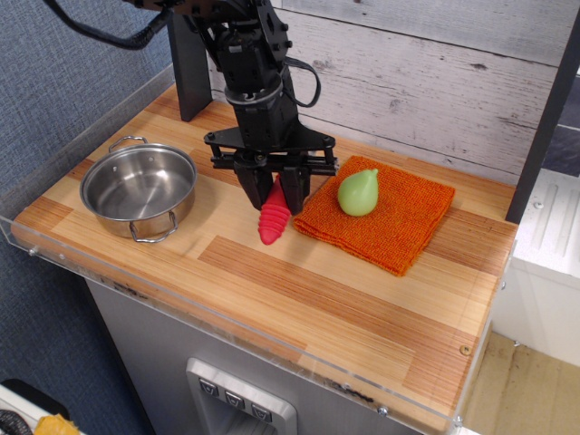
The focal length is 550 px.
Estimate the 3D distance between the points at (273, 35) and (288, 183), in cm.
11.1
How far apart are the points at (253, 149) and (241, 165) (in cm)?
2.0
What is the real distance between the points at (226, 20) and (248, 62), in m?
0.04
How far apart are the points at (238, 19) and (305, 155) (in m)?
0.12
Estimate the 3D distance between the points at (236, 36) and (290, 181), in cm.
11.0
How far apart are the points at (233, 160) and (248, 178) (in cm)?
1.7
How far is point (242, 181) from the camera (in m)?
0.42
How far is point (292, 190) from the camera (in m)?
0.41
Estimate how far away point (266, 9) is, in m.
0.33
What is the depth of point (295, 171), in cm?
39.8
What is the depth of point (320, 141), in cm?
38.9
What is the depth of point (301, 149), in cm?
38.9
